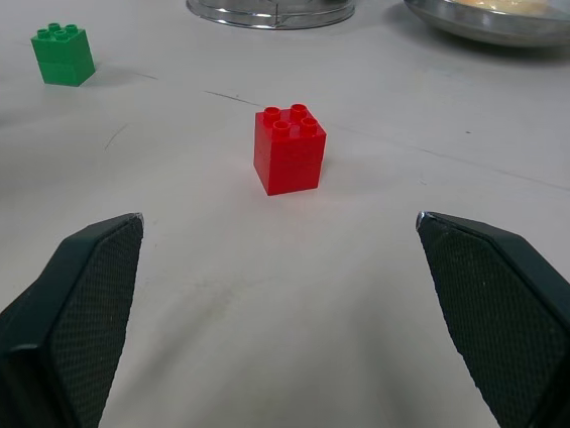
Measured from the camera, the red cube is 194 millimetres away.
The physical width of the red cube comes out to 37 millimetres.
